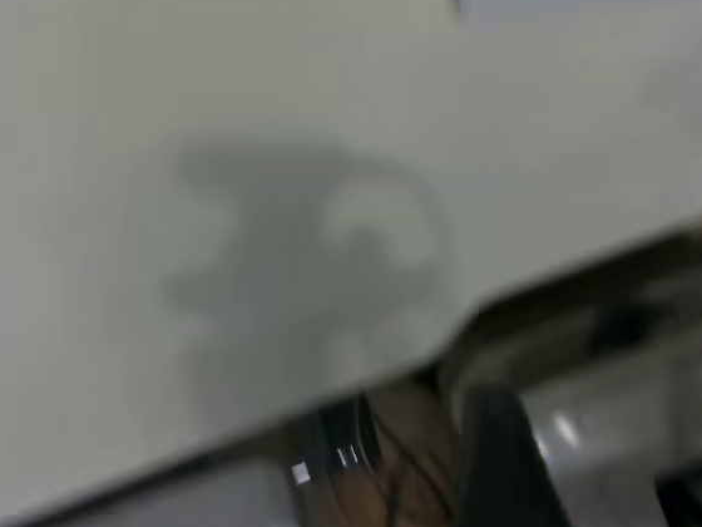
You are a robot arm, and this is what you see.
I'd like the distance from the camera to point (268,249). (Unit: metres) Digits only.
Answer: 0.479
Say the depth of point (607,211). (Unit: metres) Digits only.
Answer: 0.491
Estimate depth: point (112,122). (Unit: metres) Digits only.
Answer: 0.460
Let me know the depth of point (298,394). (Unit: metres) Digits only.
Answer: 0.496
Is it more than 0.6 m from the camera to point (508,359)?
Answer: Yes.
